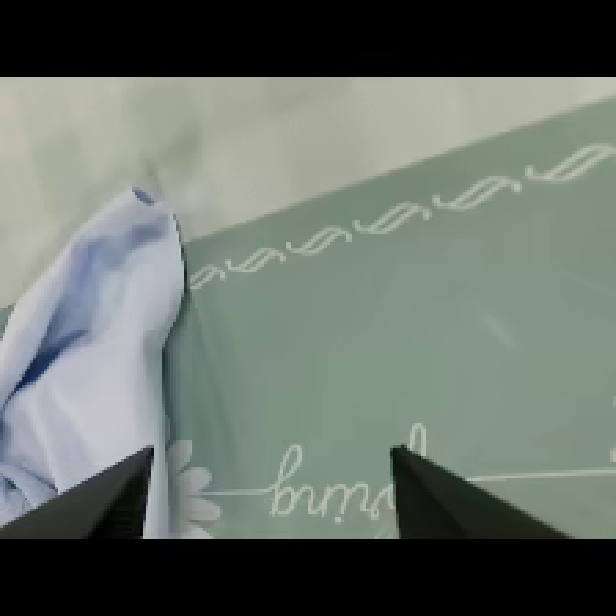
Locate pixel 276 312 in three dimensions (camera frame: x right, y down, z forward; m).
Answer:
(0.004, -0.015, 0.307)

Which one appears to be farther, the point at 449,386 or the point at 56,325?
the point at 56,325

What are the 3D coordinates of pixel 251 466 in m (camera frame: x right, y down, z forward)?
(-0.008, 0.066, 0.334)

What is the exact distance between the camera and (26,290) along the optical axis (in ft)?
1.301

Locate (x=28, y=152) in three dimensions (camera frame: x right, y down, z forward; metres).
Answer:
(-0.140, -0.111, 0.370)

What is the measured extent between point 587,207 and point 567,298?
3.4 cm

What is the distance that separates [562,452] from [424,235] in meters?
0.103

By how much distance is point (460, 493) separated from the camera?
0.156 meters

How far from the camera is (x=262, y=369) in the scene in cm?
31.9

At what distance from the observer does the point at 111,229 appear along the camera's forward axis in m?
0.346

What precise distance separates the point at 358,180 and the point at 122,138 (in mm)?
136

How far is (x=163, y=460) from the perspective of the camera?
0.349 metres

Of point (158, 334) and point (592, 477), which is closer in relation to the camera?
point (592, 477)

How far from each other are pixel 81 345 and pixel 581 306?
26.0 centimetres

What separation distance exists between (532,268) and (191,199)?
0.544 feet

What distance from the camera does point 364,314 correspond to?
283mm

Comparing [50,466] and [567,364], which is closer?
[567,364]

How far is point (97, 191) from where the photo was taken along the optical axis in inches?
13.73

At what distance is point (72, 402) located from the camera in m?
0.372

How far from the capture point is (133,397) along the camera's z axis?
0.344 m

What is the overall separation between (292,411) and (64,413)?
0.487 ft
